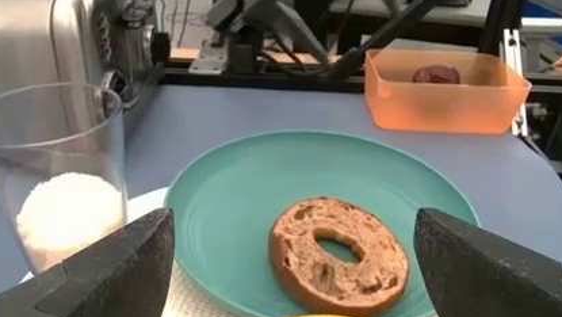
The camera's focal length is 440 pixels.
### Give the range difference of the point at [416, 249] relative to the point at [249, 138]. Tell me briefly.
That's about -0.340 metres.

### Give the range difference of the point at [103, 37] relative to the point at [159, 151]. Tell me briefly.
That's about -0.071 metres.

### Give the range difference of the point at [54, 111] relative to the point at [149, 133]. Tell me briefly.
That's about -0.252 metres.

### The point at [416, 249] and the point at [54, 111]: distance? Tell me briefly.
Around 0.258 metres, point to point.

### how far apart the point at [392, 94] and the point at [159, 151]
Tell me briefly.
Approximately 0.290 metres.

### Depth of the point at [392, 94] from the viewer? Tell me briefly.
About 0.549 metres from the camera.

